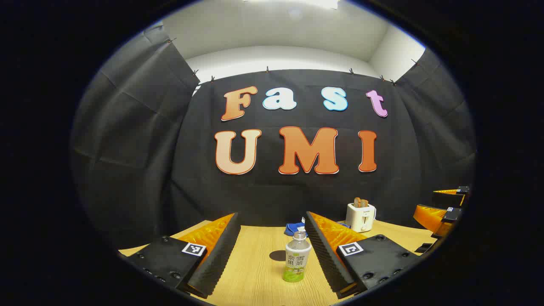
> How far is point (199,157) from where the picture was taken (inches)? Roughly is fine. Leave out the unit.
31
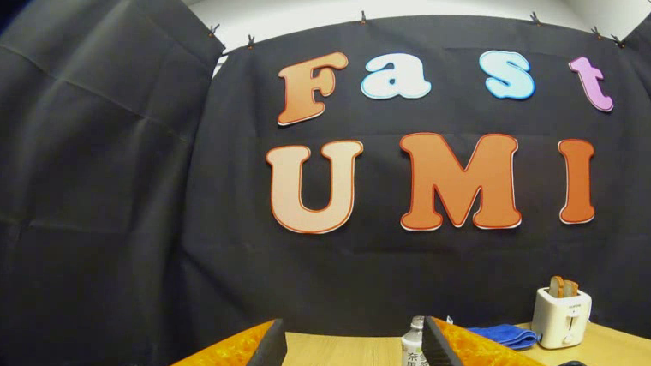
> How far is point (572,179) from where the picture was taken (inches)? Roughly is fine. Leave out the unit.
23
